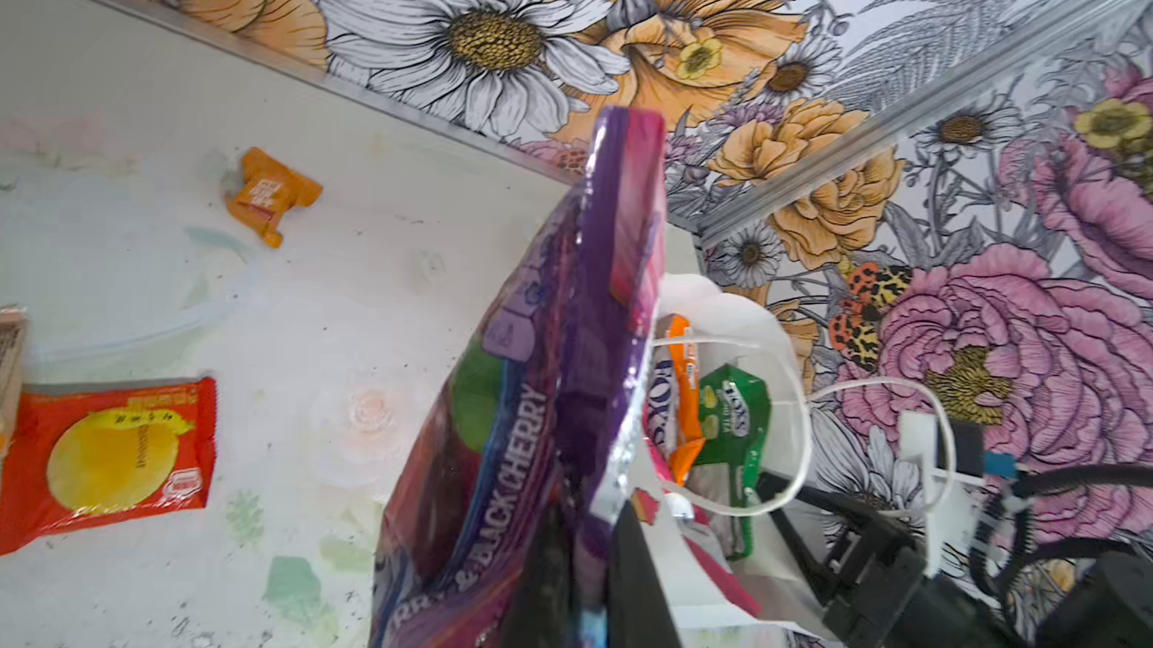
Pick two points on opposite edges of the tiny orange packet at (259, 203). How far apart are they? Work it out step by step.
Physical size: about 6.7 cm
Opposite edges: (243, 224), (288, 166)
Size in the image = sqrt((288 - 243)^2 + (224 - 166)^2) = 73 px
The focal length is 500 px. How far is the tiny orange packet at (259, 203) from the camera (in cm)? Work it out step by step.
Depth = focal length * physical size / size in the image = 500 * 6.7 / 73 = 45.9 cm
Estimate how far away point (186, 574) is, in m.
0.331
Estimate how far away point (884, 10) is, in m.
0.612
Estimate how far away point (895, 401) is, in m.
0.721
